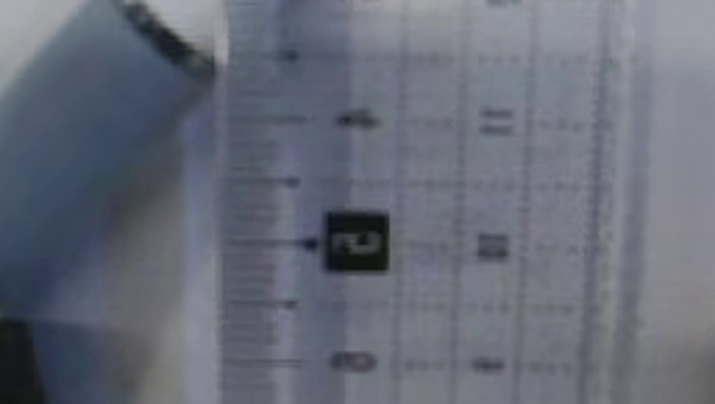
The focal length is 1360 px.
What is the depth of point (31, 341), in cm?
11.6
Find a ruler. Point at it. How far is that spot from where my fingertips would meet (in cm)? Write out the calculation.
Where the fingertips would meet: at (382, 357), depth ≈ 12.1 cm
Ruler: at (429, 115), depth ≈ 10.8 cm
Forward = object depth - fingertip depth = 10.8 - 12.1 = -1.3 cm
Right of the fingertips ≈ 0.4 cm
Down from the fingertips ≈ -2.2 cm
Total distance = sqrt(forward^2 + right^2 + down^2) = sqrt((-1.3)^2 + 0.4^2 + (-2.2)^2) = 2.6 cm
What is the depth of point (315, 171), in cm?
10.7
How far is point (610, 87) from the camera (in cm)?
11.5
